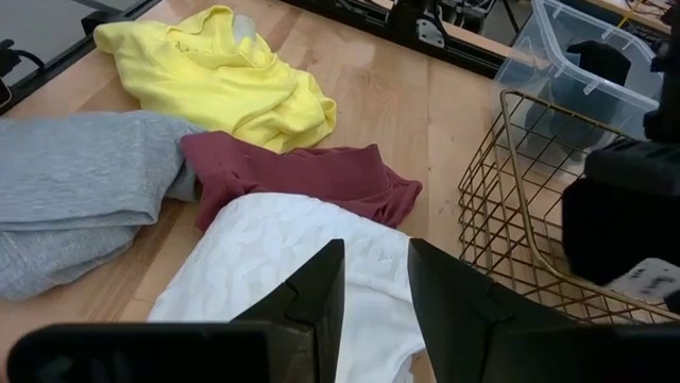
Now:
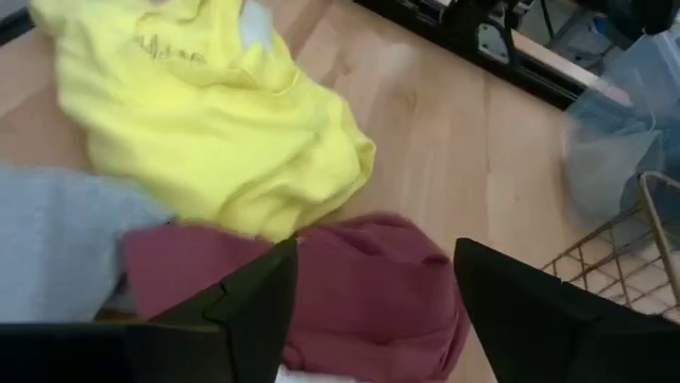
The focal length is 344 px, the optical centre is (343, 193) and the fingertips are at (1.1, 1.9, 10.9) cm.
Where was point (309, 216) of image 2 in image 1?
[294, 145]
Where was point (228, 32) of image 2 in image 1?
[225, 35]
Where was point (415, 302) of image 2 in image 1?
[361, 175]
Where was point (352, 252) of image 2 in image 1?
[313, 156]
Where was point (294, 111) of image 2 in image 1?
[274, 78]
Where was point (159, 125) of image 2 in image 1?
[190, 89]
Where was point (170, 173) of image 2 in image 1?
[201, 112]
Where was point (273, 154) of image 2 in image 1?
[263, 103]
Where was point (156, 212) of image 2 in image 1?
[197, 130]
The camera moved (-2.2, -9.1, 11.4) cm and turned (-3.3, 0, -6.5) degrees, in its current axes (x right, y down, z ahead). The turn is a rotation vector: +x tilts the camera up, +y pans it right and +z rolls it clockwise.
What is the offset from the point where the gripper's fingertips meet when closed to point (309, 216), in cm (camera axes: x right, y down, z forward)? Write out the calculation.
In image 1: (294, 145)
Lens distortion: small
With the camera's turn undone = (294, 145) rotated by (3.3, 0, 6.5) degrees = (300, 119)
Disparity in y = 119 − 216 = -97 px
Pixels from centre = 119 − 193 = -74 px
Depth = (focal length × move down − pixels from centre × move ahead) ÷ disparity = (344 × (-9.1) − (-74) × 11.4) ÷ (-97) = (-3130.4 − (-843.6)) ÷ (-97) = -2286.8 ÷ (-97) = 23.6 cm
Right of the camera = (x − centre x) × depth ÷ focal length = (309 − 343) × 23.6 ÷ 344 = -2.3 cm
Down from the camera = (y − centre y) × depth ÷ focal length = (216 − 193) × 23.6 ÷ 344 = 1.6 cm
From the fingertips = (right, down, depth) − fingertips = (-2.3, 1.6, 23.6) − (1.1, 1.9, 10.9) = (-3.4, -0.3, 12.7) cm
Between the fingers? no
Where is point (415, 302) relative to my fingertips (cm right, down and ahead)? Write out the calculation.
In image 1: (361, 175)
Lens distortion: small
With the camera's turn undone = (361, 175) rotated by (3.3, 0, 6.5) degrees = (364, 157)
Disparity in y = 157 − 302 = -145 px
Pixels from centre = 157 − 193 = -36 px
Depth = (focal length × move down − pixels from centre × move ahead) ÷ disparity = (344 × (-9.1) − (-36) × 11.4) ÷ (-145) = (-3130.4 − (-410.4)) ÷ (-145) = -2720 ÷ (-145) = 18.8 cm
Right of the camera = (x − centre x) × depth ÷ focal length = (415 − 343) × 18.8 ÷ 344 = 3.9 cm
Down from the camera = (y − centre y) × depth ÷ focal length = (302 − 193) × 18.8 ÷ 344 = 6.0 cm
From the fingertips = (right, down, depth) − fingertips = (3.9, 6.0, 18.8) − (1.1, 1.9, 10.9) = (2.8, 4.1, 7.9) cm
Between the fingers? no
